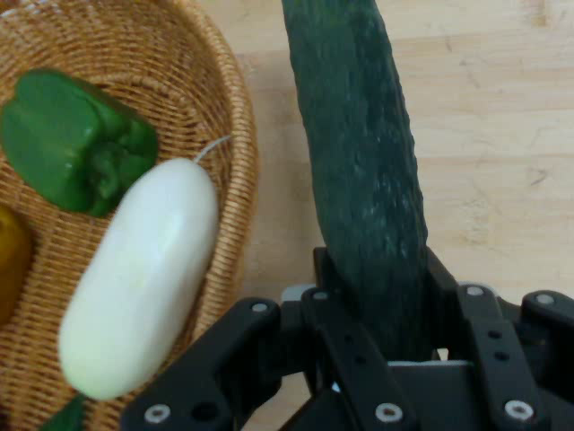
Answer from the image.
The distance separating the white vegetable at pixel (x=144, y=278) and the basket at pixel (x=237, y=153) is roughly 80 mm.
The distance separating the cucumber at pixel (x=359, y=171) and the green pepper at pixel (x=77, y=138) is roughly 190 mm.
Edge to edge, the white vegetable spans 58 mm.
The z-distance from the camera to the basket is 272 mm.
